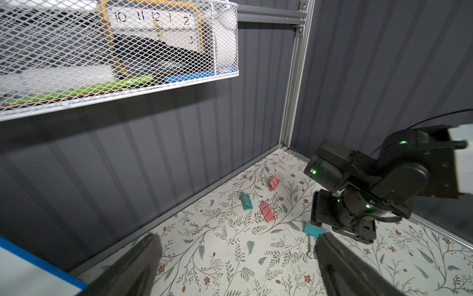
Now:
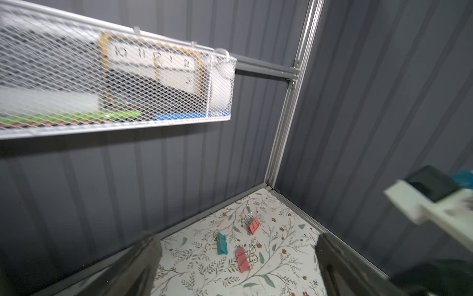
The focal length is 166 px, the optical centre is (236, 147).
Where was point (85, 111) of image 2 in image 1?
[102, 82]
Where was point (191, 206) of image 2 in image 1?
[212, 172]
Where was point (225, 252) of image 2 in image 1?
[251, 207]
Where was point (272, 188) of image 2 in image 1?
[288, 148]
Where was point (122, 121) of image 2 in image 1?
[138, 87]
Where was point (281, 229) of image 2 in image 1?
[301, 182]
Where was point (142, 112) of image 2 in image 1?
[154, 76]
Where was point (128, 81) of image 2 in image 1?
[134, 47]
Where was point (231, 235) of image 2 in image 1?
[254, 192]
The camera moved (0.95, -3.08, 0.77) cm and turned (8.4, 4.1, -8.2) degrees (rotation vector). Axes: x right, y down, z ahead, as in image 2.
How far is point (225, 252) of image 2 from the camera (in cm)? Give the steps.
Same point in image 1: (251, 207)
Lens distortion: small, but non-square pixels can throw off triangulation
Estimated depth ≈ 44.9 cm
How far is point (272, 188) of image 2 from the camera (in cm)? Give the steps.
Same point in image 1: (288, 148)
Lens distortion: small
Without the rotation = (288, 148) rotated by (-8.4, -4.1, 8.2) degrees = (273, 179)
Parallax in y = 179 − 188 = -9 px, too small to triangulate
Estimated depth ≈ 79.5 cm
